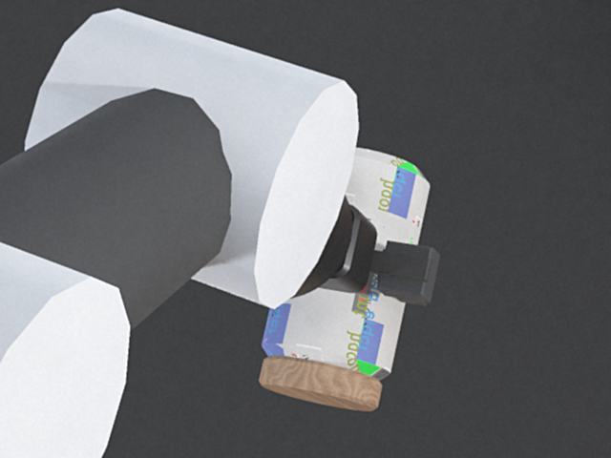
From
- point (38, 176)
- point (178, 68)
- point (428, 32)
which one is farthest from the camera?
point (428, 32)

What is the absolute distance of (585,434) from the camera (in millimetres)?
2190

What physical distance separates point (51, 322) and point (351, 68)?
7.687ft

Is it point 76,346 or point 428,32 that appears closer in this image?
point 76,346

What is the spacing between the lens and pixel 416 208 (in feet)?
2.778

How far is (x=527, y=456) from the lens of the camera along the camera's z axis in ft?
7.086

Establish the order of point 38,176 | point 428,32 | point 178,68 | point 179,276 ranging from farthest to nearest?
point 428,32
point 178,68
point 179,276
point 38,176

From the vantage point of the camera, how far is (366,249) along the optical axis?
773 millimetres

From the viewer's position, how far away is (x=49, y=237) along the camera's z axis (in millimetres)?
496

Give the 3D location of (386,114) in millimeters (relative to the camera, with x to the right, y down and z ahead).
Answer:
(129, -184, 2668)

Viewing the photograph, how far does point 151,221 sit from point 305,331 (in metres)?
0.286

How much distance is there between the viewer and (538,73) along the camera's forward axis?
9.047ft

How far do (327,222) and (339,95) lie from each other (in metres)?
0.062

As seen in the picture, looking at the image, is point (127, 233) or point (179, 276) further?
point (179, 276)

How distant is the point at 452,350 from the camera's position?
7.524 feet

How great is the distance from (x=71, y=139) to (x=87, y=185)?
0.110 ft

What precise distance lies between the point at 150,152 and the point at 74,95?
0.068 m

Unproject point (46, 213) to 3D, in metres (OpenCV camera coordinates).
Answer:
(-0.079, -0.005, 0.504)

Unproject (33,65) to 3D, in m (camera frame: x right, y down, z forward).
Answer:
(-0.446, -0.269, 2.734)

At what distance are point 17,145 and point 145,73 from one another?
2004mm

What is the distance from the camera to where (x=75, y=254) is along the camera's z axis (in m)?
0.502

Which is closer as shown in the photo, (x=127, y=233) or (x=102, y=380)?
(x=102, y=380)

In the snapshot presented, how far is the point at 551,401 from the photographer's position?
223.1 cm
